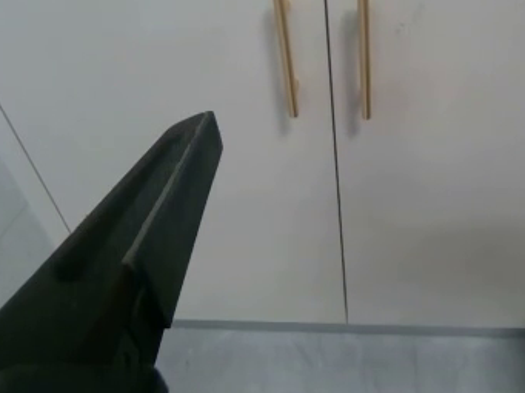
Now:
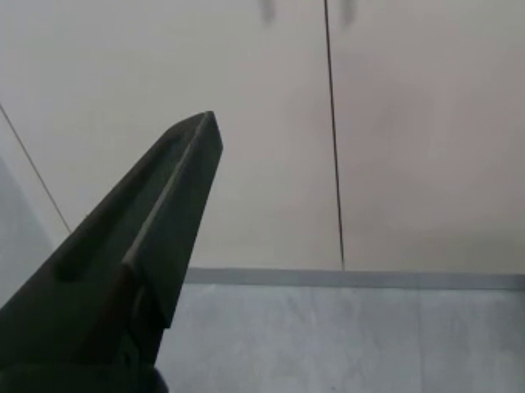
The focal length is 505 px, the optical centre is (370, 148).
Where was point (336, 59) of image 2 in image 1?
[342, 161]
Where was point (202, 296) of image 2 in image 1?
[219, 342]
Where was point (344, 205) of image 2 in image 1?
[348, 272]
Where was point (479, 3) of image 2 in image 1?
[465, 121]
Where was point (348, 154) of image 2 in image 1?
[352, 233]
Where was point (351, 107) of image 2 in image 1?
[355, 197]
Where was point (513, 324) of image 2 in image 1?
[500, 368]
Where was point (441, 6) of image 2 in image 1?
[432, 123]
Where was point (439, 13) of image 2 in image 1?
[431, 127]
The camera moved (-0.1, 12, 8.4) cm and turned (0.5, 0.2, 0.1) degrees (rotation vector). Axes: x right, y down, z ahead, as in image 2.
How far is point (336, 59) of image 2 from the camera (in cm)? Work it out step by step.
Match in image 1: (342, 161)
Lens distortion: small
Without the rotation = (342, 161) rotated by (-0.5, -0.2, -0.1) degrees = (340, 165)
Disparity in y = 165 - 59 = 106 px
Pixels from centre = 165 - 148 = 17 px
Depth = (focal length · move down - pixels from centre · move ahead) / disparity = (505 · 12 - 17 · 8.4) / 106 = (6060 - 142.8) / 106 = 5917.2 / 106 = 55.8 cm
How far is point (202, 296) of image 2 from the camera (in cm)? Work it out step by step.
Match in image 1: (219, 342)
Lens distortion: small
Without the rotation = (219, 342) rotated by (-0.5, -0.2, -0.1) degrees = (217, 348)
Disparity in y = 348 - 296 = 52 px
Pixels from centre = 348 - 148 = 200 px
Depth = (focal length · move down - pixels from centre · move ahead) / disparity = (505 · 12 - 200 · 8.4) / 52 = (6060 - 1680) / 52 = 4380 / 52 = 84.2 cm
